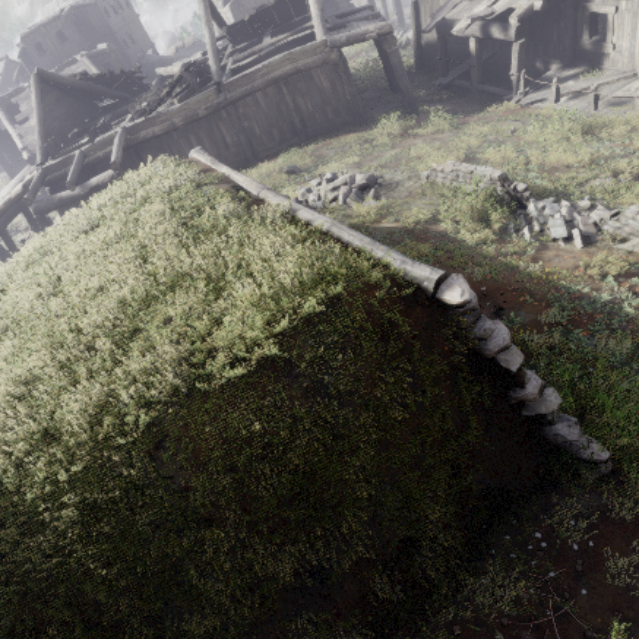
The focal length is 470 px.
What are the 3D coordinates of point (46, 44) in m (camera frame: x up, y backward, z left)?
(24.05, -38.72, 23.99)

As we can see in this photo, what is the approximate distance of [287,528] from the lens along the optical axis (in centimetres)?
446

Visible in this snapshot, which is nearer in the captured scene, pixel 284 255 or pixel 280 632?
pixel 280 632

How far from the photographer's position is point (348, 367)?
4577mm

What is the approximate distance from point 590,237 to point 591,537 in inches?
268

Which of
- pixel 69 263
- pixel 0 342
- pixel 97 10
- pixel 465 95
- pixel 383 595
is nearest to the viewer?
pixel 383 595

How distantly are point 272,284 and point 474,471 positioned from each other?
2.94m

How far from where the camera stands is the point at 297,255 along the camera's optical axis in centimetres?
516

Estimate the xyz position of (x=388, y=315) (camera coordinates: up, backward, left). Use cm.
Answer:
(4, -461, -64)

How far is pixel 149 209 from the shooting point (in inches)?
275

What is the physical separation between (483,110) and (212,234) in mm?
16547

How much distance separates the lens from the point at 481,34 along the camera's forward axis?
60.3 ft

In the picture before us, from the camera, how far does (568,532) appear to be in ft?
17.2

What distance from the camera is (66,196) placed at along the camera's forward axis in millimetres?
18802

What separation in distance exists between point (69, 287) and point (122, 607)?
411 centimetres

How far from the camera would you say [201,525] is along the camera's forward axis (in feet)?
14.1

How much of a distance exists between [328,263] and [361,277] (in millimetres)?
403

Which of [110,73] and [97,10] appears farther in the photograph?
[97,10]

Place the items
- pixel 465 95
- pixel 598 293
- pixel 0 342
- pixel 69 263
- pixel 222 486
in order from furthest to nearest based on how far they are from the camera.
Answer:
pixel 465 95
pixel 598 293
pixel 69 263
pixel 0 342
pixel 222 486

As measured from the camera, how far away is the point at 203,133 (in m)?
19.8

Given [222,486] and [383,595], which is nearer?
[222,486]

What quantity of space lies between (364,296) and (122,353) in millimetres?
2695

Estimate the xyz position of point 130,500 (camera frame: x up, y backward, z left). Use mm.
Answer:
(-1662, -4130, 1740)
